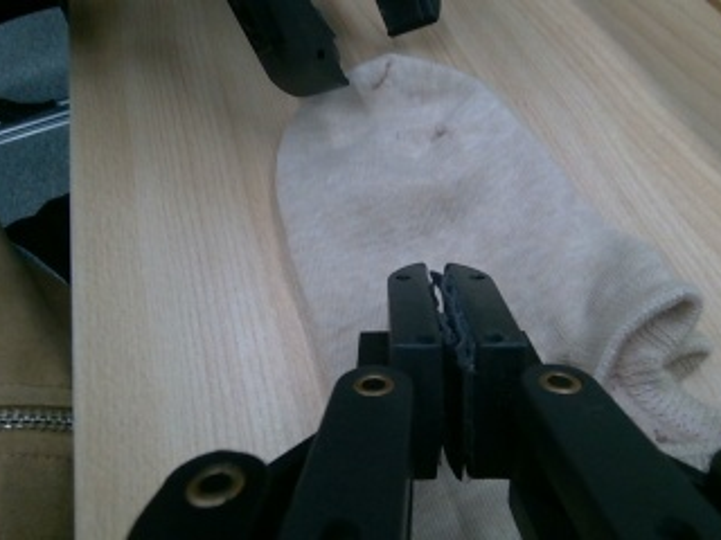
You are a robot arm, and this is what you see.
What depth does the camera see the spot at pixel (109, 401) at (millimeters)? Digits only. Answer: 131
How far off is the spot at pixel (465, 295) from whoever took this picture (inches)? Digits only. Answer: 3.1
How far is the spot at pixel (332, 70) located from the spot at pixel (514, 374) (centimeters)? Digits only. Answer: 10.6
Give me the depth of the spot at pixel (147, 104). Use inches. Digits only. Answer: 7.4
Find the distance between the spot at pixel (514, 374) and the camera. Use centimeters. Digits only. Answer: 6.5
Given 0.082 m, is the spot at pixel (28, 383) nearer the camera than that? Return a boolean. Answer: false
